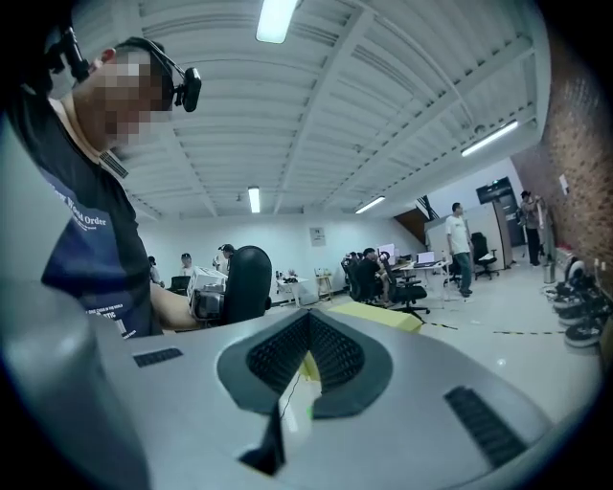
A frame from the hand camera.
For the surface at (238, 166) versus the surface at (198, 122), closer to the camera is the surface at (198, 122).
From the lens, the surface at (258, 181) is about 2.88 meters away.
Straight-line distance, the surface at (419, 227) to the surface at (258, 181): 6.30 meters.
